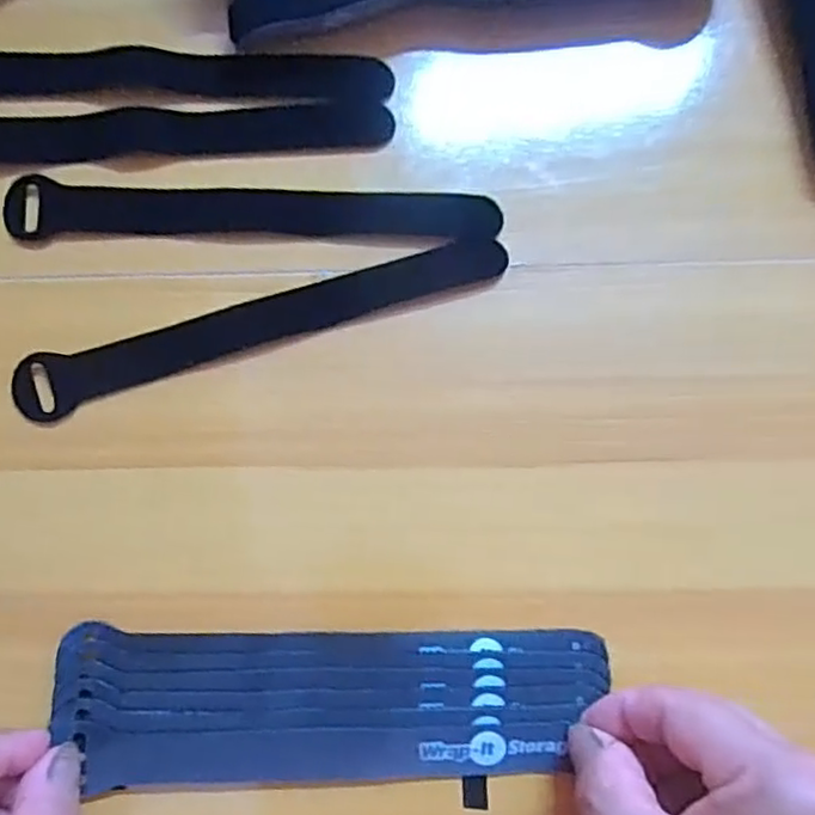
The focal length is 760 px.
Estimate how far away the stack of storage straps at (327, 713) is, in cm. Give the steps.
Opposite edges: (52, 678), (609, 689)
True span: about 20.3 cm
Span in the image = sqrt((609 - 52)^2 + (689 - 678)^2) = 557 px
Depth = focal length * true span / span in the image = 760 * 20.3 / 557 = 27.7 cm
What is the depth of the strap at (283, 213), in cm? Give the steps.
Opposite edges: (4, 206), (501, 209)
True span: about 20.2 cm
Span in the image = sqrt((501 - 4)^2 + (209 - 206)^2) = 497 px
Depth = focal length * true span / span in the image = 760 * 20.2 / 497 = 30.9 cm
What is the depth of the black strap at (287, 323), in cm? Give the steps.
Opposite edges: (13, 398), (496, 242)
True span: about 20.0 cm
Span in the image = sqrt((496 - 13)^2 + (398 - 242)^2) = 508 px
Depth = focal length * true span / span in the image = 760 * 20.0 / 508 = 29.9 cm
